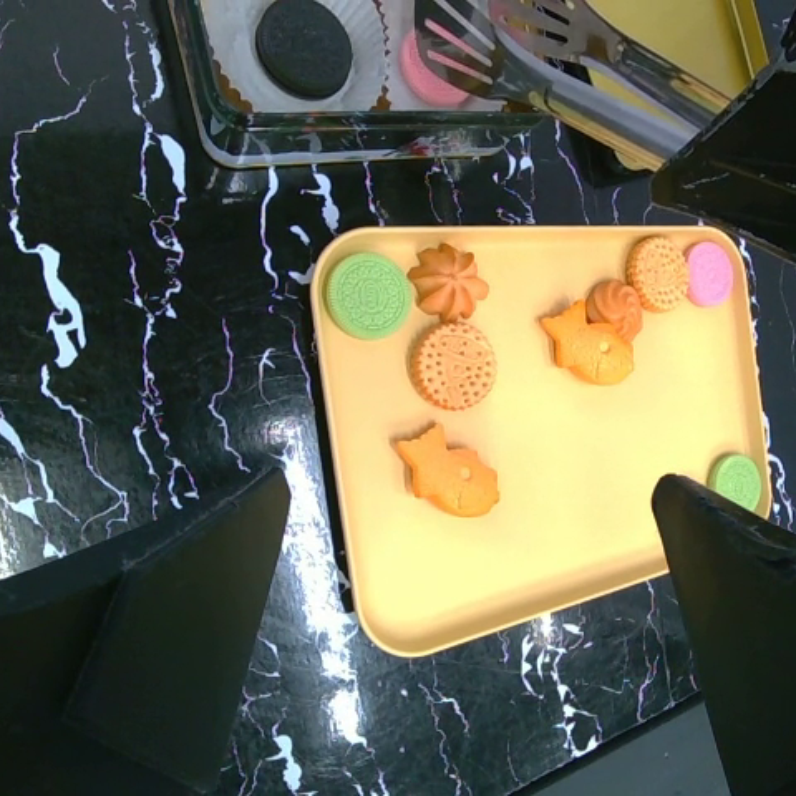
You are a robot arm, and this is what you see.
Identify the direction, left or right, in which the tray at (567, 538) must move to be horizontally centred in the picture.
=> left
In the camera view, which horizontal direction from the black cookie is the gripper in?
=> right
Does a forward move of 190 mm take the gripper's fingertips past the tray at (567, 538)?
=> yes
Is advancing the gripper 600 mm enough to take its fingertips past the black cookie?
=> yes
